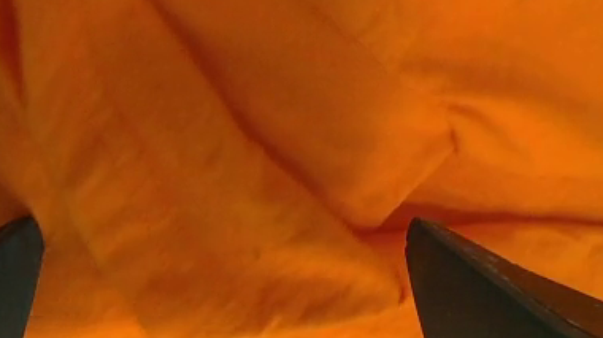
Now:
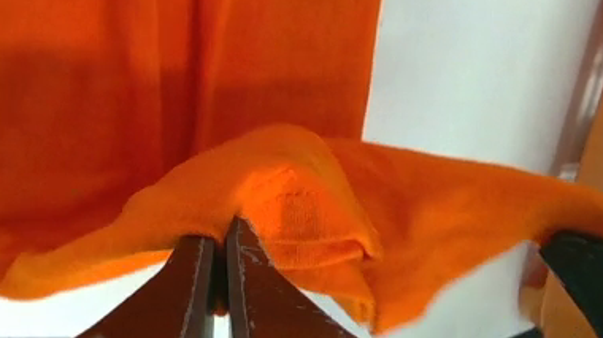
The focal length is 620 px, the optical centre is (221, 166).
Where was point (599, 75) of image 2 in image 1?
out of view
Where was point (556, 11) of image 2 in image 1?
out of view
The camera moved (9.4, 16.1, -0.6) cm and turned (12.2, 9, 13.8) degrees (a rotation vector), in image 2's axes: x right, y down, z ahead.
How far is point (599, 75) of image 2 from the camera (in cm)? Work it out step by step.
In image 1: out of view, so can't triangulate
Depth by eye ≈ 46.4 cm
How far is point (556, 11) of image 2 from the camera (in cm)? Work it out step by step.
In image 1: out of view, so can't triangulate
Depth by eye ≈ 40.7 cm
